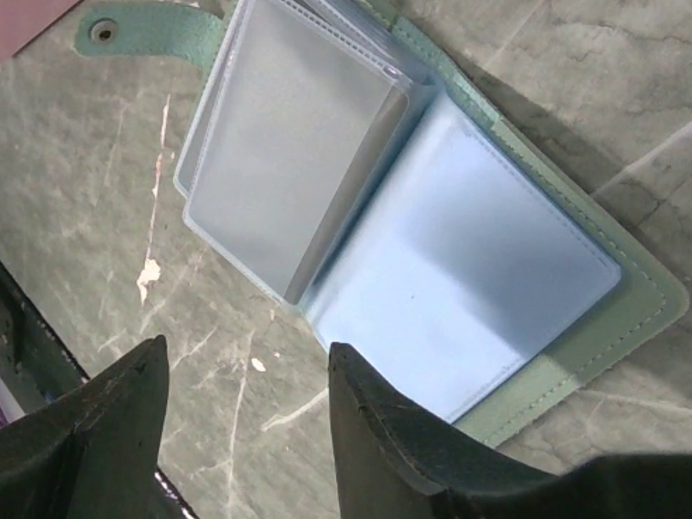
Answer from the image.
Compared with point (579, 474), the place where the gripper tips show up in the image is higher.
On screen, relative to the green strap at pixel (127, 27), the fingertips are lower.
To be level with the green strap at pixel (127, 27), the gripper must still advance 120 mm.
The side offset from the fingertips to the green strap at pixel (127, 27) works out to 44 mm left.
